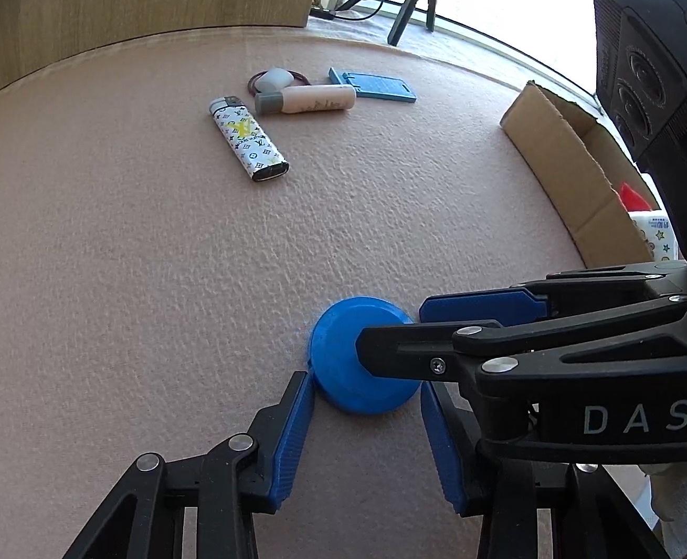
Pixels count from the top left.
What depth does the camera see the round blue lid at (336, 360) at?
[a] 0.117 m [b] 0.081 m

[a] 0.117 m

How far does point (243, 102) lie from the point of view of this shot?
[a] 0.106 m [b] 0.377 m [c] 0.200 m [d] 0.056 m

[c] 0.200 m

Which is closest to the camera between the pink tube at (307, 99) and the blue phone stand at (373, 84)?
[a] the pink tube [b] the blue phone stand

[a] the pink tube

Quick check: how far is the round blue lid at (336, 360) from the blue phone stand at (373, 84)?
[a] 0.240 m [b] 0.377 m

[a] 0.240 m

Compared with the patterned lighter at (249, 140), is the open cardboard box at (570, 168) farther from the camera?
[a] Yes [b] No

[a] Yes

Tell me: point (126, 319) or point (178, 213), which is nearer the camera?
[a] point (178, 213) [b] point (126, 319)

[b] point (126, 319)

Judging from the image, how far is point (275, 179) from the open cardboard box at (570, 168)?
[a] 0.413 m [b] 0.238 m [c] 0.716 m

[b] 0.238 m

